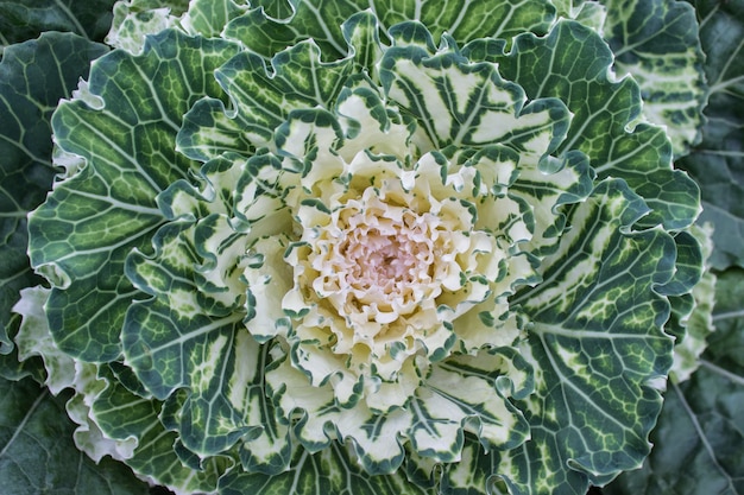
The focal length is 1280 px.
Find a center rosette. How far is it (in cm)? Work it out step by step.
Location: (386, 275)
Edge pixels: (348, 380), (429, 154)
Apparent size = sqrt((429 - 348)**2 + (380 - 154)**2) = 240 px
True size ~ 10.6 cm
Distance from the camera = focal length * true size / apparent size = 1280 * 10.6 / 240 = 56.5 cm
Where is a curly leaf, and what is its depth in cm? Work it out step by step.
Location: (117, 183)
Edge pixels: (60, 344), (171, 31)
Apparent size = sqrt((171 - 60)**2 + (344 - 31)**2) = 332 px
True size ~ 14.4 cm
Distance from the camera = focal length * true size / apparent size = 1280 * 14.4 / 332 = 55.5 cm
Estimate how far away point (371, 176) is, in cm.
56.4
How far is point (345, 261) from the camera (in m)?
0.56
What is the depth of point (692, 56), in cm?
66.7
